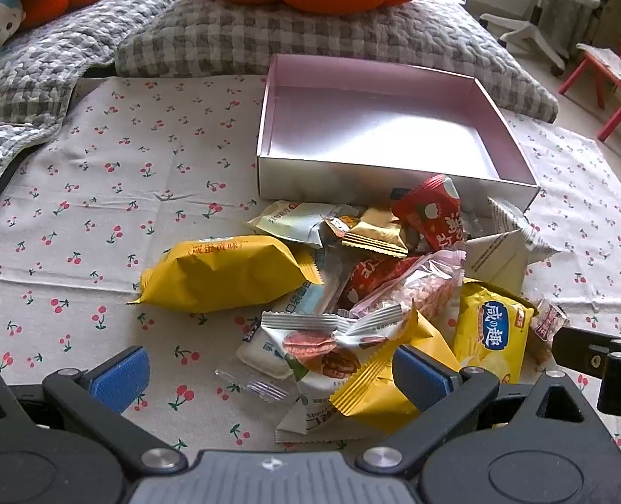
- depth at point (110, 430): 6.2 cm.
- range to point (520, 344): 22.3 cm.
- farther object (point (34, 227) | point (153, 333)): Point (34, 227).
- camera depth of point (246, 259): 22.8 cm.
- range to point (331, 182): 30.0 cm.
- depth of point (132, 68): 42.1 cm.
